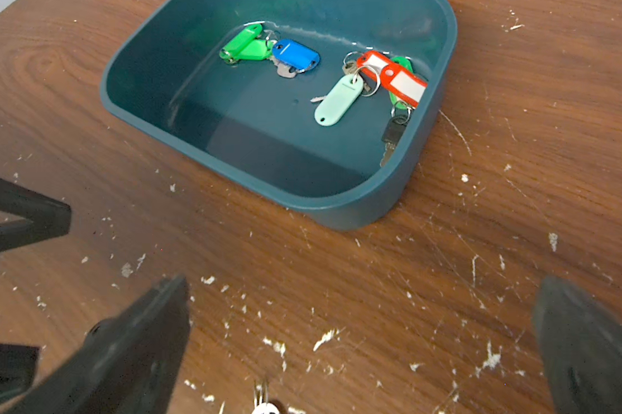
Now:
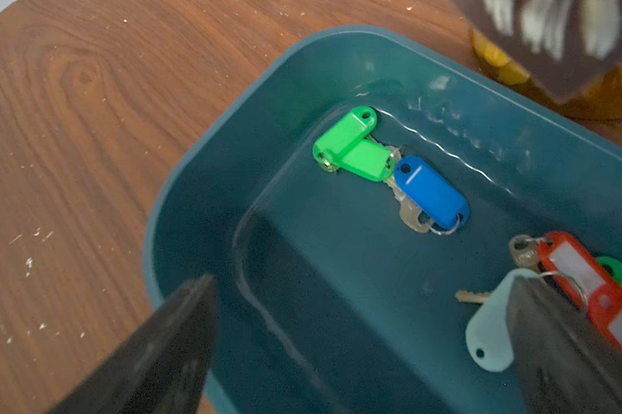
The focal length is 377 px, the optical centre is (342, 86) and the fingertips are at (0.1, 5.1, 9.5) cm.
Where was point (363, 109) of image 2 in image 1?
[253, 24]
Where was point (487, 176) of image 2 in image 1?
[331, 36]
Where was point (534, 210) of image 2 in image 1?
[358, 47]
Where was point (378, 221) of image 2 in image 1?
[263, 79]
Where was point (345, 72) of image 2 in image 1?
out of view
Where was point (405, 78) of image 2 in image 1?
out of view
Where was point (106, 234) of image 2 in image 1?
[75, 142]
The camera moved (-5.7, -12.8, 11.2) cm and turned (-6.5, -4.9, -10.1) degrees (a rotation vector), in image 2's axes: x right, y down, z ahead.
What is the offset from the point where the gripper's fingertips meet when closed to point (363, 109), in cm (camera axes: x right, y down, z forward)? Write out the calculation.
Same point in image 1: (253, 24)
Lens distortion: small
Without the rotation = (253, 24) rotated by (6.5, 4.9, 10.1) degrees = (300, -32)
Disparity in y = -32 - 109 = -141 px
Pixels from centre = -32 - 86 = -118 px
Depth = (focal length × move down - pixels from centre × move ahead) / disparity = (377 × (-12.8) - (-118) × 11.2) / (-141) = (-4825.6 - (-1321.6)) / (-141) = -3504 / (-141) = 24.9 cm
Right of the camera = (x - centre x) × depth / focal length = (363 - 342) × 24.9 / 377 = 1.4 cm
Down from the camera = (y - centre y) × depth / focal length = (109 - 86) × 24.9 / 377 = 1.5 cm
From the fingertips = (right, down, depth) - fingertips = (1.4, 1.5, 24.9) - (0.1, 5.1, 9.5) = (1.3, -3.6, 15.4) cm
Is that point where the fingertips would close? no
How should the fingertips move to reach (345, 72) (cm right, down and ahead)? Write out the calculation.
Same point in image 1: out of view, so can't triangulate
Depth ≈ 23.8 cm
Right of the camera = (x - centre x) × depth / focal length = (345 - 342) × 23.8 / 377 = 0.2 cm
Down from the camera = (y - centre y) × depth / focal length = (72 - 86) × 23.8 / 377 = -0.9 cm
From the fingertips = (right, down, depth) - fingertips = (0.2, -0.9, 23.8) - (0.1, 5.1, 9.5) = (0.1, -6.0, 14.3) cm
Is that point where the fingertips would close? no
